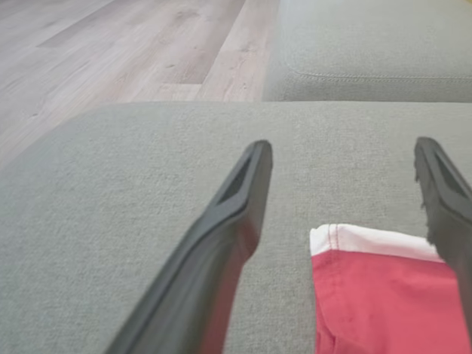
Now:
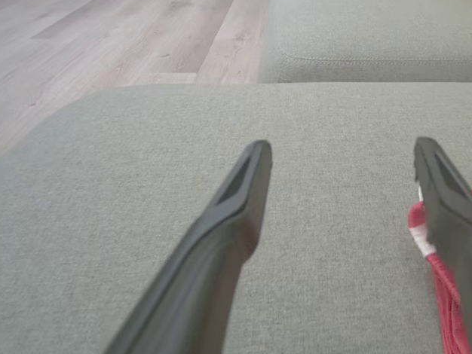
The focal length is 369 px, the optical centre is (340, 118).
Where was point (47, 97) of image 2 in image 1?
[49, 107]
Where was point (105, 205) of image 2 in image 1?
[96, 239]
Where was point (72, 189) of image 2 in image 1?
[62, 219]
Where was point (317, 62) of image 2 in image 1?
[325, 78]
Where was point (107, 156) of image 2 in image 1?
[102, 182]
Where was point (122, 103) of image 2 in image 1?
[121, 122]
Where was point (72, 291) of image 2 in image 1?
[56, 340]
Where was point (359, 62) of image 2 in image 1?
[368, 79]
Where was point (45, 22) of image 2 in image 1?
[51, 31]
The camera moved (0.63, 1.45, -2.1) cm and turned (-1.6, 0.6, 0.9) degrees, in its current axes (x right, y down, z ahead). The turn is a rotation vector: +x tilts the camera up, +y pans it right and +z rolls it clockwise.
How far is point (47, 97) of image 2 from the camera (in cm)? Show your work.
In image 1: (49, 107)
Lens distortion: too large to triangulate
Depth: about 108.3 cm
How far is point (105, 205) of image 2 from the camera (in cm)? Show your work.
In image 1: (96, 239)
Lens distortion: too large to triangulate
Depth: about 27.3 cm
